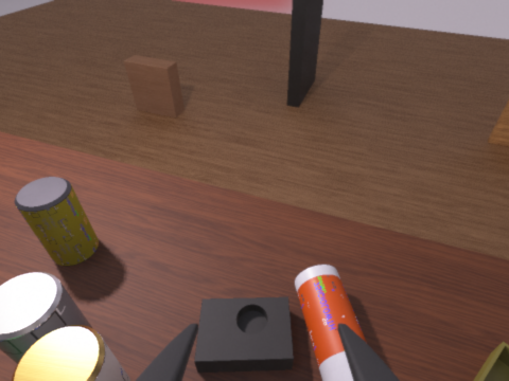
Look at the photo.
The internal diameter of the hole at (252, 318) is 1.5 in.
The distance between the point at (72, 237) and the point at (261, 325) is 11.2 in.
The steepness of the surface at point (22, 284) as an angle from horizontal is 0°.
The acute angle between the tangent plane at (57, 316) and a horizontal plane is 90°.
